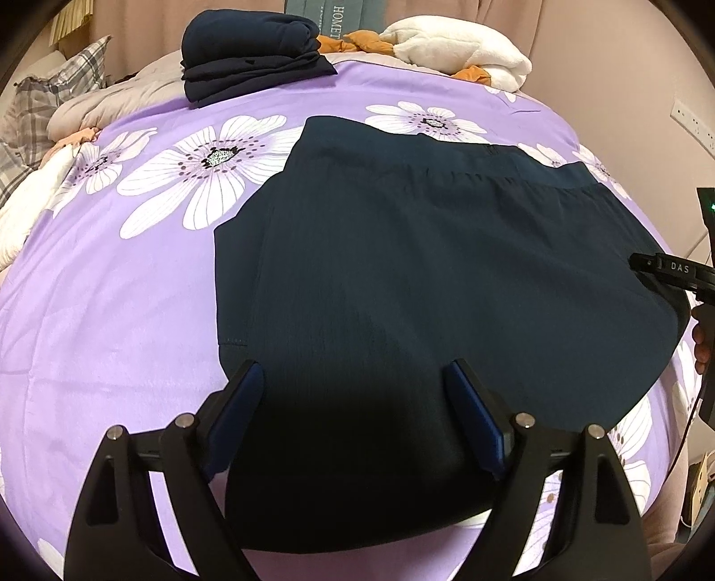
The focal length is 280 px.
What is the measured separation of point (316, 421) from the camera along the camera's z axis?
10.1 cm

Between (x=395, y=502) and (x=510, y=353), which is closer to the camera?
(x=395, y=502)

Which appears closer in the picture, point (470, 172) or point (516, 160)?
point (470, 172)

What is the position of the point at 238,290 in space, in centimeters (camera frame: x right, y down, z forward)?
(-6.2, -0.1, 13.2)

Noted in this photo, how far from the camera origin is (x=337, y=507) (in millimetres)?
81

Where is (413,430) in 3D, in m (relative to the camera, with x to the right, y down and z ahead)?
(0.023, 0.056, 0.101)

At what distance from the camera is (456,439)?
97 mm

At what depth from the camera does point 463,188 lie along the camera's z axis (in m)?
0.21

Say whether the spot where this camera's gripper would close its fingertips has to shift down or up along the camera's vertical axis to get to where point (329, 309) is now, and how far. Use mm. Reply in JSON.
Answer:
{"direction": "up", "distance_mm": 27}

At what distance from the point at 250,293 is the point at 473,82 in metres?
0.75

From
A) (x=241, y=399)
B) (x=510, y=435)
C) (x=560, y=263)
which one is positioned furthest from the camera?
(x=560, y=263)

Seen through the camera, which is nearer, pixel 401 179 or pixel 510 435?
pixel 510 435

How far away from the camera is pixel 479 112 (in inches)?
19.36

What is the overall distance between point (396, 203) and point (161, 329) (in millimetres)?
176

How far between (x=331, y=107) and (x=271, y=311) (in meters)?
0.39

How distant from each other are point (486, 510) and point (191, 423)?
0.392 feet

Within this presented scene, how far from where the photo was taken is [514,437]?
0.214ft

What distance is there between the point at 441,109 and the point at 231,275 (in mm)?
535

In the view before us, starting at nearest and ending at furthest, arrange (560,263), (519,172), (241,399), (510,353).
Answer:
(241,399) < (510,353) < (560,263) < (519,172)

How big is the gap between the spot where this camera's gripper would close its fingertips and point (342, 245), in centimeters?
6.5

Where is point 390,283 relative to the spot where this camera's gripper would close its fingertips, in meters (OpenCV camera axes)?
(0.017, -0.039, 0.012)

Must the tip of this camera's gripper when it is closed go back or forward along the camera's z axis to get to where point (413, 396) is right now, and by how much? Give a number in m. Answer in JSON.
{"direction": "back", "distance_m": 0.021}

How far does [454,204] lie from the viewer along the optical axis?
196 millimetres

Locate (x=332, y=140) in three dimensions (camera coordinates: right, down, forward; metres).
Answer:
(-0.022, -0.134, 0.217)

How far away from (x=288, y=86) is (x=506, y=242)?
501 millimetres

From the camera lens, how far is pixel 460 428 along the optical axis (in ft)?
0.33

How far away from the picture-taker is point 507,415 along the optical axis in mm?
73
